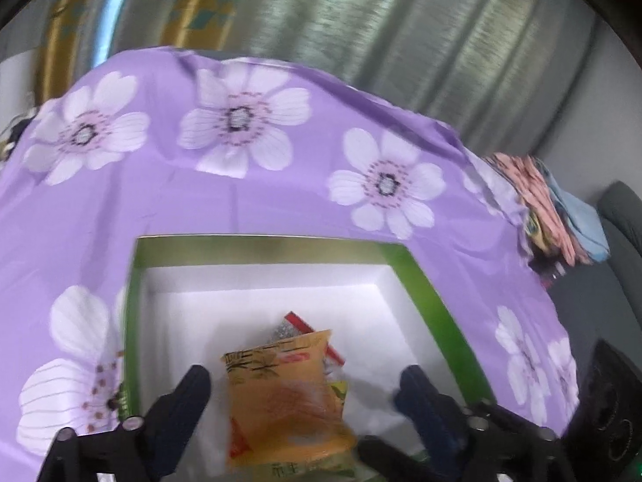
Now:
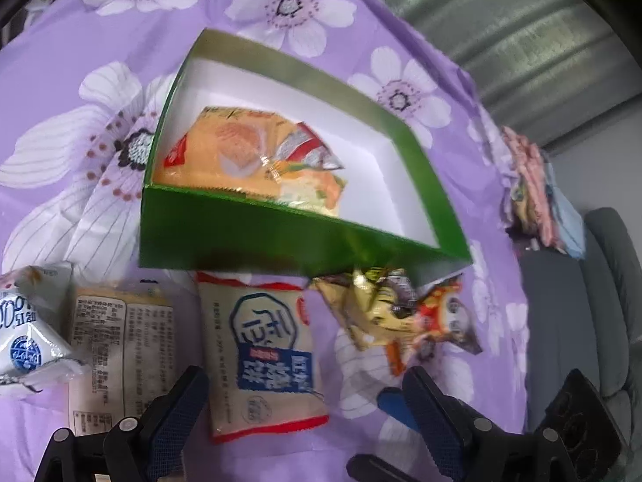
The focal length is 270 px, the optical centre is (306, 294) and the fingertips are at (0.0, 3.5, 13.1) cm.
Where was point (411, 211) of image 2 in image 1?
[423, 342]
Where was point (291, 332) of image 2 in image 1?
out of view
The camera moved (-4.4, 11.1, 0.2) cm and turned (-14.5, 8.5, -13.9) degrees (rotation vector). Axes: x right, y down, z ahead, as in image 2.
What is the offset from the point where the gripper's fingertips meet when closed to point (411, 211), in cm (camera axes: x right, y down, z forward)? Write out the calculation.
In image 1: (423, 342)
Lens distortion: too large to triangulate
Estimated depth ~ 28.5 cm
Right of the camera ~ 12.2 cm
Down from the camera ~ -9.5 cm
Offset = (right, down, depth) - fingertips = (12.2, -9.5, 28.5) - (0.0, 3.5, 13.1) = (12.2, -13.0, 15.4) cm
Would the fingertips close on that exact spot? no
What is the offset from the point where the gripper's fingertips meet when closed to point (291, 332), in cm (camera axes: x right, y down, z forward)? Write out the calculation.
In image 1: out of view, so can't triangulate
Estimated depth ~ 15.6 cm
Right of the camera = (x - centre x) * depth / focal length = (291 - 306) * 15.6 / 270 = -0.9 cm
Down from the camera = (y - centre y) * depth / focal length = (332 - 294) * 15.6 / 270 = 2.2 cm
Offset = (right, down, depth) - fingertips = (-0.9, 2.2, 15.6) - (0.0, 3.5, 13.1) = (-0.9, -1.3, 2.5) cm
Would the fingertips close on that exact spot? no
